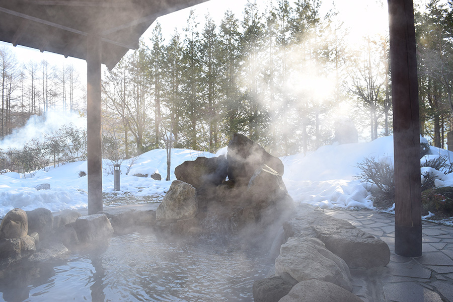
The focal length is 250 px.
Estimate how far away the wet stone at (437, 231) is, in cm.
343.0
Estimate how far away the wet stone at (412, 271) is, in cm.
227.0
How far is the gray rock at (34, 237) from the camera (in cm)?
365.0
